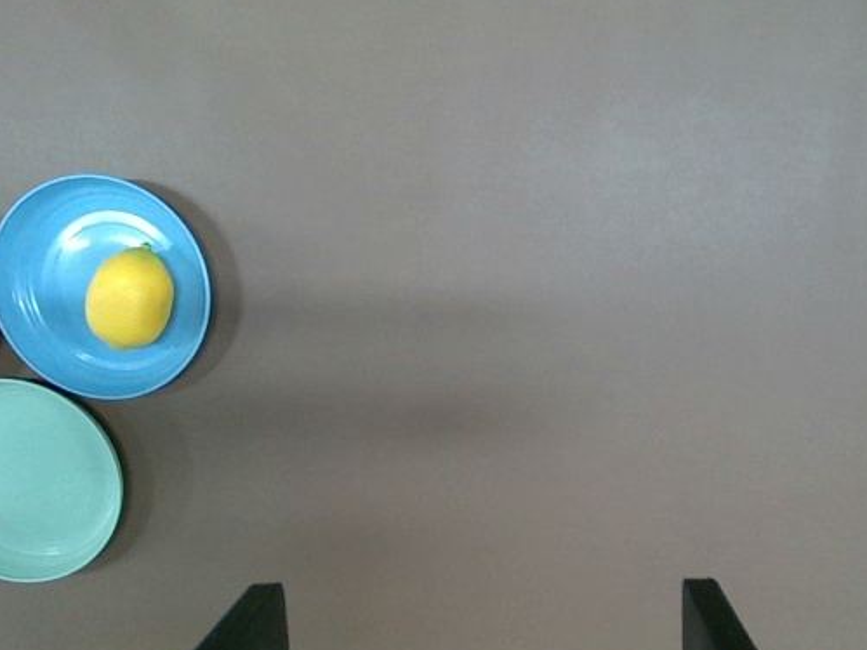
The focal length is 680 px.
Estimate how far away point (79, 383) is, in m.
0.61
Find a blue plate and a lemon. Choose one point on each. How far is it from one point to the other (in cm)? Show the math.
Blue plate: at (80, 219), depth: about 60.5 cm
Lemon: at (131, 294), depth: about 55.0 cm
Gap across the image: about 10.7 cm
Depth gap = 60.5 - 55.0 = 5.5 cm
Distance = sqrt(gap across the image^2 + depth gap^2) = sqrt(10.7^2 + 5.5^2) = 12.0 cm
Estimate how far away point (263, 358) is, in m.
0.63
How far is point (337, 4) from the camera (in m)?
0.57
